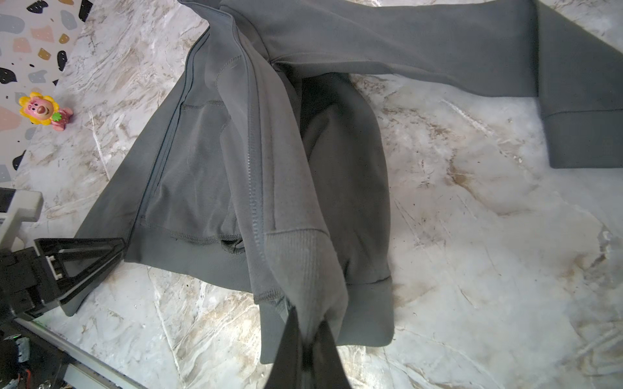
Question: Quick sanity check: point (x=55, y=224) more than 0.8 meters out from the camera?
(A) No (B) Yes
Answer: A

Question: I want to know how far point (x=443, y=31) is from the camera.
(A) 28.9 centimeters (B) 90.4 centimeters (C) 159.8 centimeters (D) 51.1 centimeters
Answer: A

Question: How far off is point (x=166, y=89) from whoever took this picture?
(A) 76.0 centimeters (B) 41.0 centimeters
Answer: B

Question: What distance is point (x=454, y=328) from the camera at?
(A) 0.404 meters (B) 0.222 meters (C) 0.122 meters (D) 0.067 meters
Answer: B

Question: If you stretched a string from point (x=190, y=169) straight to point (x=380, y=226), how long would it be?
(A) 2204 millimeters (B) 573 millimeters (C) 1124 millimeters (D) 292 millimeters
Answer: D

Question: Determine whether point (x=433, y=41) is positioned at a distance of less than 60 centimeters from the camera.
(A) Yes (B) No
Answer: A

